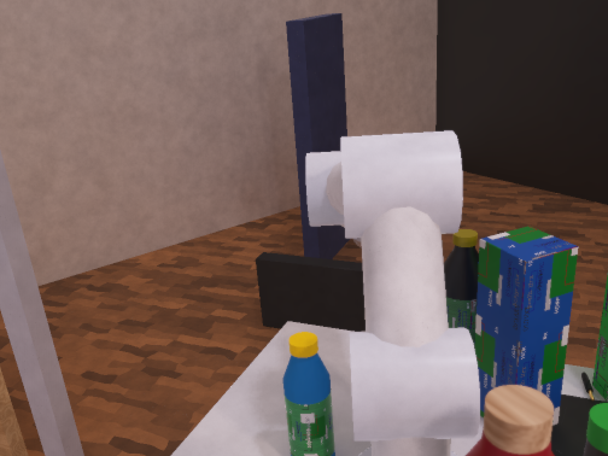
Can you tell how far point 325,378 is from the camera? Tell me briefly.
63.9 centimeters from the camera.
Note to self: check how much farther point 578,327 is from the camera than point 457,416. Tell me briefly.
About 211.2 centimeters further away.
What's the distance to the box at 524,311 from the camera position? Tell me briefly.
Depth: 62.8 centimeters.
